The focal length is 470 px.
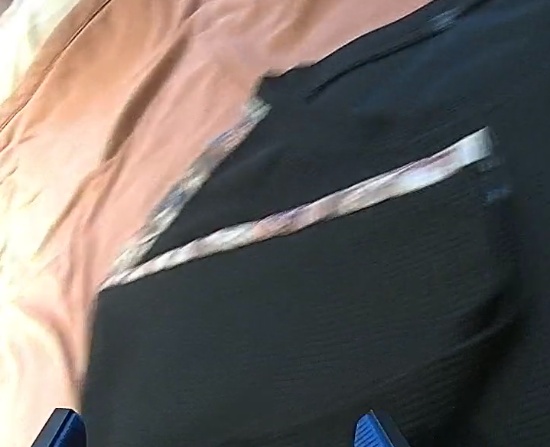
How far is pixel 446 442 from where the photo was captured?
0.387 ft

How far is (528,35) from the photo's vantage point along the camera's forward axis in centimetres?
17.5

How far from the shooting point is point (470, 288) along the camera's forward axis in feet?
0.42

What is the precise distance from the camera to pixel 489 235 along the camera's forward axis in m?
0.13

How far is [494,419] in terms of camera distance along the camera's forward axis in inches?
4.52

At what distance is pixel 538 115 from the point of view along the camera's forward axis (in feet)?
0.50

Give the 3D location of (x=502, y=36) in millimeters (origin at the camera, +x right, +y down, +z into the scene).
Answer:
(100, -83, 184)

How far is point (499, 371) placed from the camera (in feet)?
0.40

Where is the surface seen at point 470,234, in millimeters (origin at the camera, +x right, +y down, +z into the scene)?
(58, 2, 137)

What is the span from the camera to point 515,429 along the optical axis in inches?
4.35

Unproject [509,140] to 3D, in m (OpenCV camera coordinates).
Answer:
(0.081, -0.030, 0.153)

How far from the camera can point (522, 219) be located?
0.14 meters
